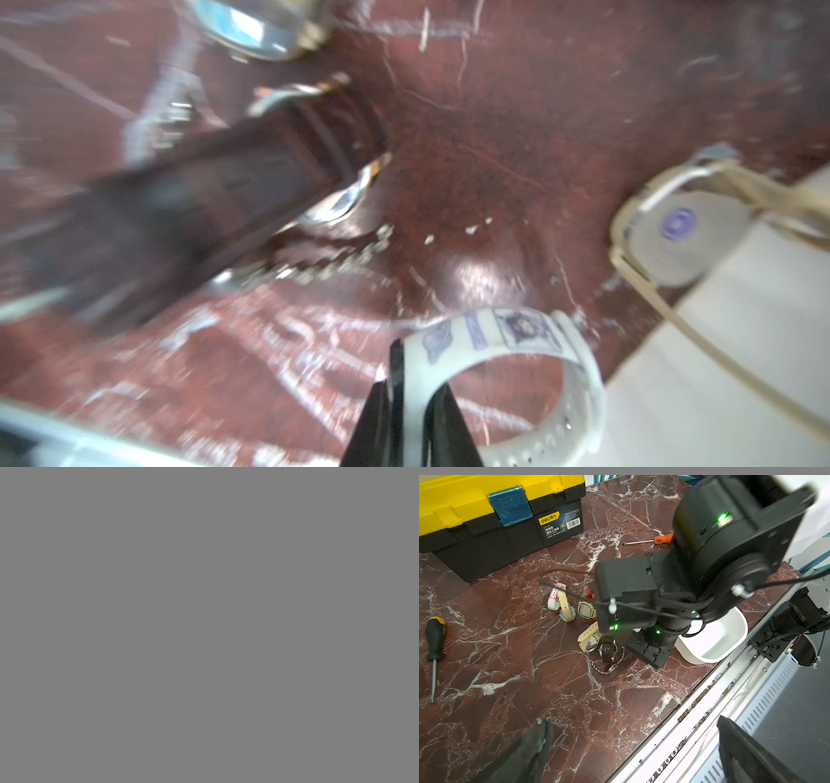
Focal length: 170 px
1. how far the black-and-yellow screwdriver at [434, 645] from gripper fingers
45.0 cm
